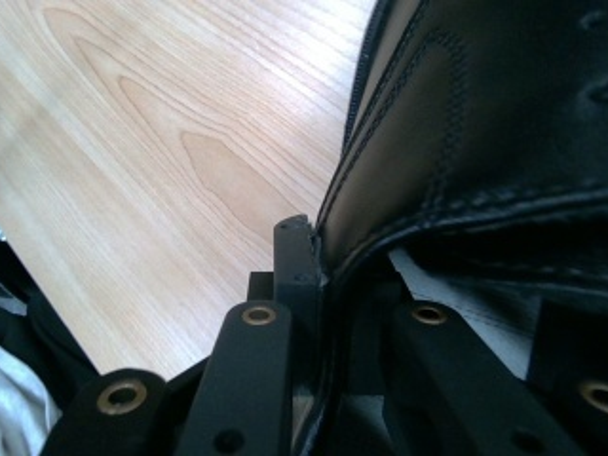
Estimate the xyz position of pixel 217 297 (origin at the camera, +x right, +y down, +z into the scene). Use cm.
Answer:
(-4.1, 3.3, 19.4)

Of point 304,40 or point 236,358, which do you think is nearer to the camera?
point 236,358

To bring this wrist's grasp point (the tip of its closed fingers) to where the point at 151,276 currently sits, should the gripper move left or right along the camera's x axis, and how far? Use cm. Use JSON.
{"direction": "left", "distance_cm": 8.2}

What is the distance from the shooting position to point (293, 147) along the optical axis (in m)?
0.19

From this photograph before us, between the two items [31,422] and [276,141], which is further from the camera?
[31,422]

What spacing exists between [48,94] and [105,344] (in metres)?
0.16

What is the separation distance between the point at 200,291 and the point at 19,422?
172 mm

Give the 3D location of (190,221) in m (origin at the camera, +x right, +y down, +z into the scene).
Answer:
(-0.056, -0.003, 0.203)

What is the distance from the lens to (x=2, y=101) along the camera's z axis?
10.46 inches

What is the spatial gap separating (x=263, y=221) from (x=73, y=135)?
13.8 cm

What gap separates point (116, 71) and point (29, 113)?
0.07m

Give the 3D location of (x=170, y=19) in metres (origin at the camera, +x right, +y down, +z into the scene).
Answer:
(-0.073, -0.113, 0.220)

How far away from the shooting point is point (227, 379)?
0.06 m

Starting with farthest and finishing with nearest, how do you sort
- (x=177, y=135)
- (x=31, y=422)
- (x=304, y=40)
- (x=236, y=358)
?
(x=31, y=422) > (x=177, y=135) > (x=304, y=40) > (x=236, y=358)

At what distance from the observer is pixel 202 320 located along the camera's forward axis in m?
0.20

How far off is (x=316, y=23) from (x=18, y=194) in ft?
0.69

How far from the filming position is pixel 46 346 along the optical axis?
0.28 m

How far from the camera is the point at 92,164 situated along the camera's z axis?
23.1 centimetres

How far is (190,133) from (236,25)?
2.31 inches

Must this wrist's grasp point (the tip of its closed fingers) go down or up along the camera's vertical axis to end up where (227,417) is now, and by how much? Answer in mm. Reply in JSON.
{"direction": "down", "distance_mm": 18}

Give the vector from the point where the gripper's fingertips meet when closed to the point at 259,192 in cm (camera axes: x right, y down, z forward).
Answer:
(-2.5, -2.3, 7.9)

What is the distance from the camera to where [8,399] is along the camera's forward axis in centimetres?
25.6

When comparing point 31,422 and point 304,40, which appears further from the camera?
point 31,422

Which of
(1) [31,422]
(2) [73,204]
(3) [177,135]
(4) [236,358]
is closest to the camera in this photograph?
(4) [236,358]

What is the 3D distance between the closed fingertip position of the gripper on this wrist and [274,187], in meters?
0.08

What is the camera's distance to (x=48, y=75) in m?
0.25

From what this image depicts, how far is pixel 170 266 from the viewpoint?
20.5cm
